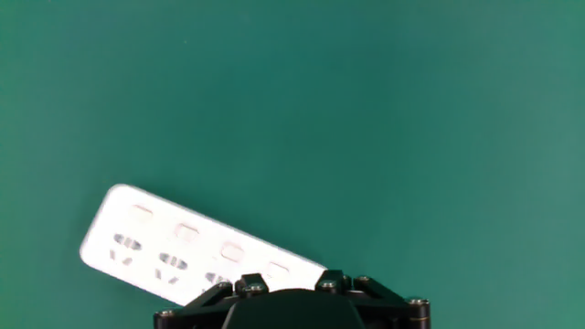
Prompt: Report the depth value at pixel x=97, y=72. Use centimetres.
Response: 36.9

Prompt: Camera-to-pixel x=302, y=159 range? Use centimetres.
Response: 36.2

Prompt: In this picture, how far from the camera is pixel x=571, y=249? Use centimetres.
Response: 35.6

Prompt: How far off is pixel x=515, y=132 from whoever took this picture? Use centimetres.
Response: 36.9

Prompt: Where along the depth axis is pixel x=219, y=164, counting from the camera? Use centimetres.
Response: 36.0

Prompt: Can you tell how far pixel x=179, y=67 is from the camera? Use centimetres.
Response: 37.1

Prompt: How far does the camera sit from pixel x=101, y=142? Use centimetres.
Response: 36.1

